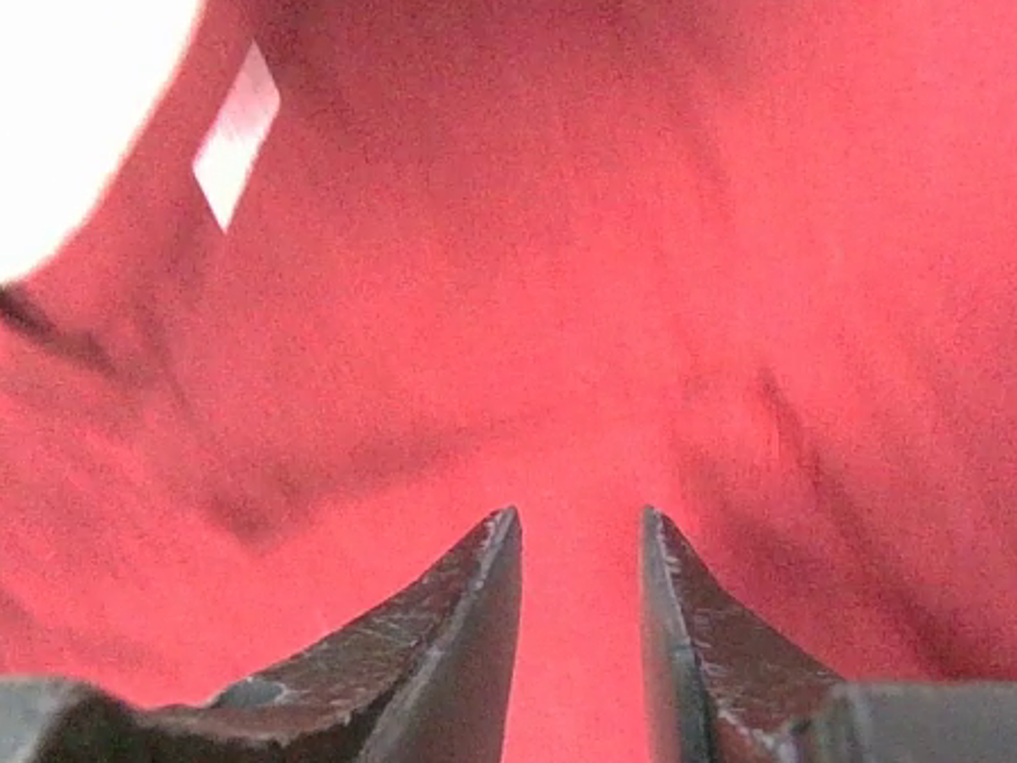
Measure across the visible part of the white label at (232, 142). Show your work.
Physical span ≈ 3.6 cm
Edges: (207, 201), (266, 66)
Apparent span = √((266 − 207)² + (201 − 66)²) = 147 px
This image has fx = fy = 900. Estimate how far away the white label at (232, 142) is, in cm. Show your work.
Distance = focal length × physical span / apparent span = 900 × 3.6 / 147 = 22.0 cm
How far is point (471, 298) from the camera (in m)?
0.196
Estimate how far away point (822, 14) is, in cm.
15.9
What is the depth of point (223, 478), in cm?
23.3
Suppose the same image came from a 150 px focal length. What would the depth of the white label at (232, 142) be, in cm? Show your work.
Distance = focal length × physical span / apparent span = 150 × 3.6 / 147 = 3.7 cm
